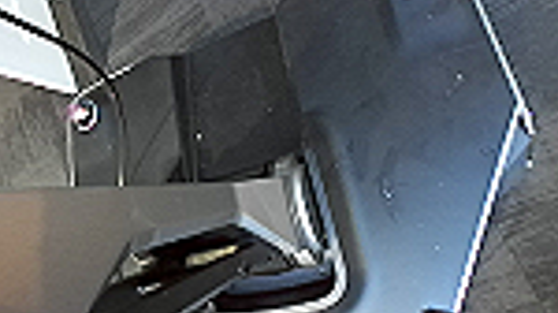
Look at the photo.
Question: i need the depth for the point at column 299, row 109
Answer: roughly 434 millimeters

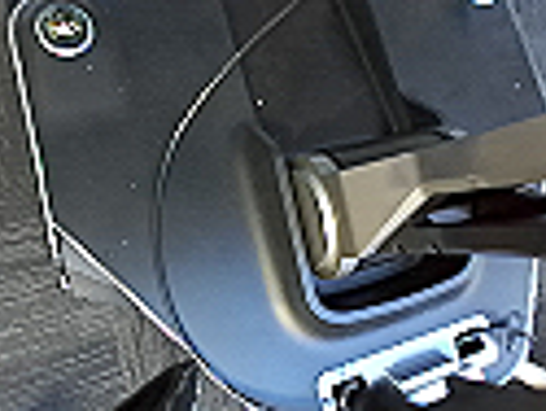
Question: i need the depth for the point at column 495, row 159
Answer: roughly 214 millimeters

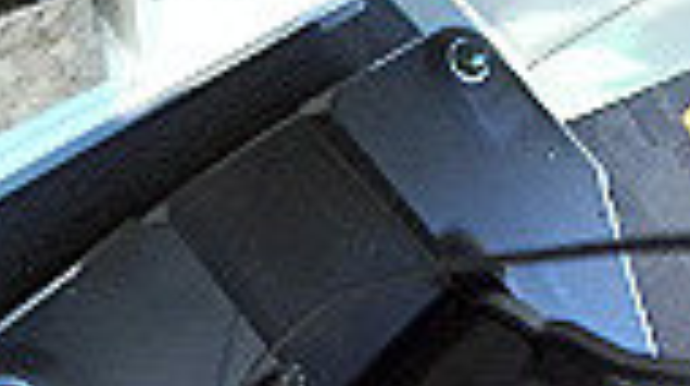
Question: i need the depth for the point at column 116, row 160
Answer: roughly 675 millimeters

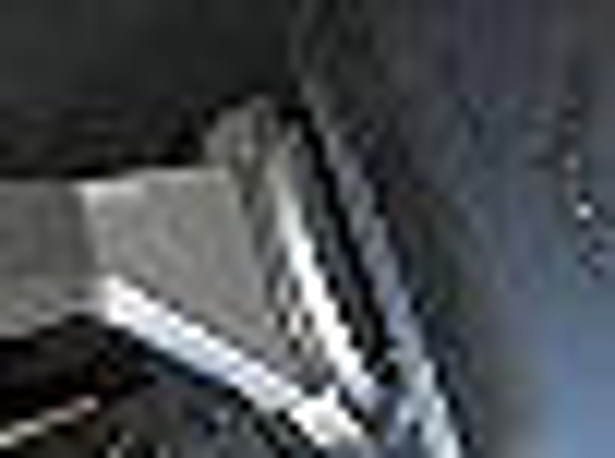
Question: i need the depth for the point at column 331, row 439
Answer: roughly 350 millimeters

